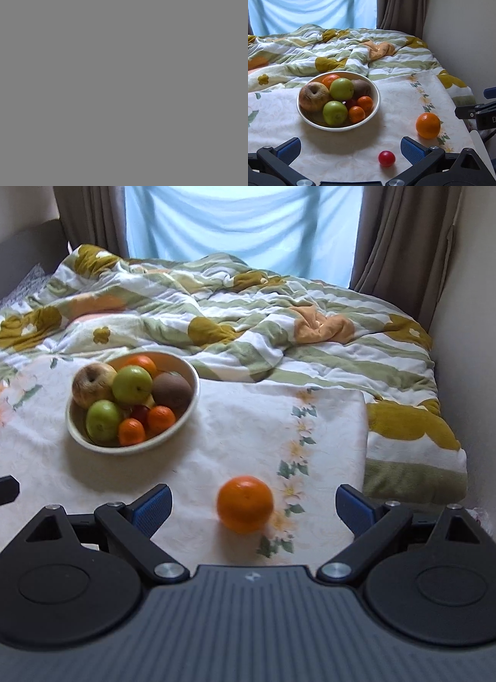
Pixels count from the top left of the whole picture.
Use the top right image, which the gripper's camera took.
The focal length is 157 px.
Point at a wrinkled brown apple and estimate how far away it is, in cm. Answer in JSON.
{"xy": [314, 96], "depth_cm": 31.6}
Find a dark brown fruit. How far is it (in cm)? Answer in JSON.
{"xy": [362, 87], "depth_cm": 36.1}
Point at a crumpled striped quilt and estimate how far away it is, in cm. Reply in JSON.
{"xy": [300, 51], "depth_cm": 88.5}
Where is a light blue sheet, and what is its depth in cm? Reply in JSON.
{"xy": [310, 1], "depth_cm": 120.4}
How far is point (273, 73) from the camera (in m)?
0.735
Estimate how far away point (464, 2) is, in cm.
60.4
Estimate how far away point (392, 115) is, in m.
0.354
